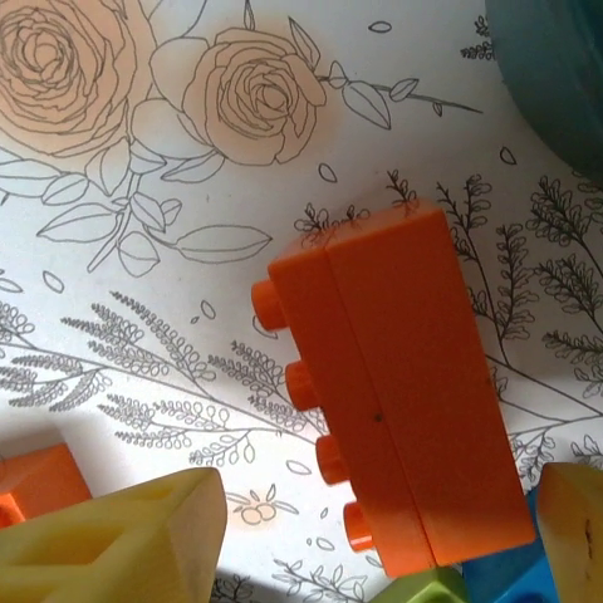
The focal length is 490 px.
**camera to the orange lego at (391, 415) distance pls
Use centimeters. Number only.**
8.2

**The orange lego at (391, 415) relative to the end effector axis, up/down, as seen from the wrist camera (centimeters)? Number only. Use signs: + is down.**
-2.0

